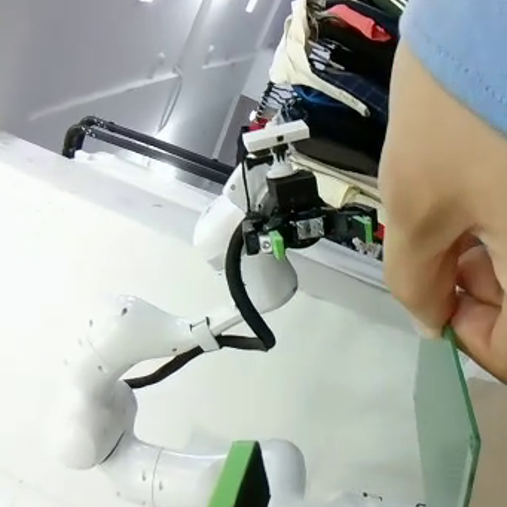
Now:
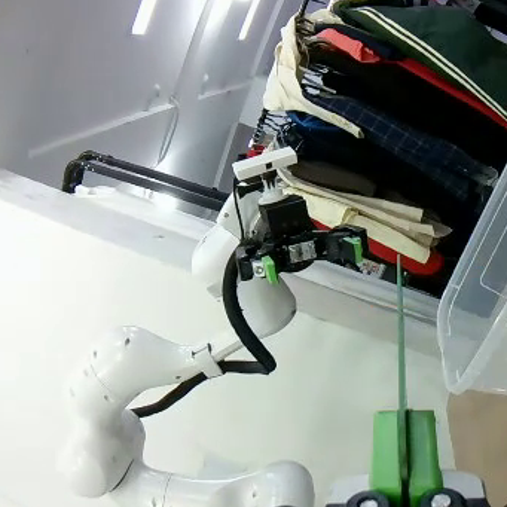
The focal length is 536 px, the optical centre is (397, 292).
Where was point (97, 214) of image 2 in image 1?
[96, 181]
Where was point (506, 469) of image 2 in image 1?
[505, 458]
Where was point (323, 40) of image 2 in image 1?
[334, 16]
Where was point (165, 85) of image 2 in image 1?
[170, 54]
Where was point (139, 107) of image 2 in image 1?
[142, 75]
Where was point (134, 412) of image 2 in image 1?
[127, 383]
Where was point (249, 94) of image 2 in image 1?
[253, 66]
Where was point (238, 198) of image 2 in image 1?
[246, 170]
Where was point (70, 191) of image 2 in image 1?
[70, 155]
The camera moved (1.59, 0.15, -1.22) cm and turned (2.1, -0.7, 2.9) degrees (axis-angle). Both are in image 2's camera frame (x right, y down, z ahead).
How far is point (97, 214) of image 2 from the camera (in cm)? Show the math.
Match in image 1: (96, 181)
Lens distortion: too large to triangulate
Depth by eye ~ 182.4 cm
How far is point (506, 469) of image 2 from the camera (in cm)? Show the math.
Match in image 1: (505, 458)
Lens distortion: too large to triangulate
Depth by eye ~ 61.8 cm
